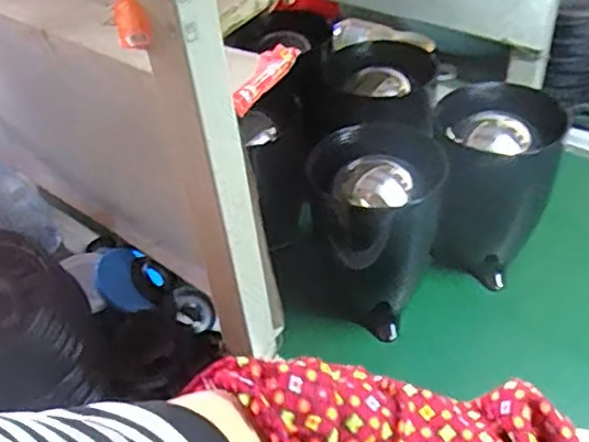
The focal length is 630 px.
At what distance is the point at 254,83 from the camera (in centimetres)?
42.2

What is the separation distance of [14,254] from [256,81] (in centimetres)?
27.1

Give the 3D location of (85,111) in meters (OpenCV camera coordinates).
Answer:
(-0.209, -0.109, 0.627)

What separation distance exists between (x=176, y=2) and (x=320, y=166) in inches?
12.11

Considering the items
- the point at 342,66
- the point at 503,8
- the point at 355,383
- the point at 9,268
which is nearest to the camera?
the point at 355,383

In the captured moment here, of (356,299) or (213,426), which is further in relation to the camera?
(356,299)

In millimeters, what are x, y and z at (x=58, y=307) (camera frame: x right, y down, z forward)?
(-202, 74, 537)

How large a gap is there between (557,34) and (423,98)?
330mm

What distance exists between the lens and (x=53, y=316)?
535 millimetres

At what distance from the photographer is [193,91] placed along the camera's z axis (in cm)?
38.9

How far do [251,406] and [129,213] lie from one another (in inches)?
16.71

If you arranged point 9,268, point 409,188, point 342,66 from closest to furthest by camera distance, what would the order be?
1. point 9,268
2. point 409,188
3. point 342,66

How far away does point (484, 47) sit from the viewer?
1.04 m

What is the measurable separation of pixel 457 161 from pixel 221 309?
0.28 metres

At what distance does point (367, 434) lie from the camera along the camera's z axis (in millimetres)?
315

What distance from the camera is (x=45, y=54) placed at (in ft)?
1.91

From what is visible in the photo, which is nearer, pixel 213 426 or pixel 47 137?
pixel 213 426

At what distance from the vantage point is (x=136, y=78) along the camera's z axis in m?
0.48

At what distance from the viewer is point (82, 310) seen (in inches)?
22.54

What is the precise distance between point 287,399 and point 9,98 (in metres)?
0.62

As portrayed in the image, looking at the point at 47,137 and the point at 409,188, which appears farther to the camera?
the point at 47,137

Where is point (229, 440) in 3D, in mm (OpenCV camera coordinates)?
(-31, 105, 300)

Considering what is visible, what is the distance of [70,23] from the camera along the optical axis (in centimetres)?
53.4
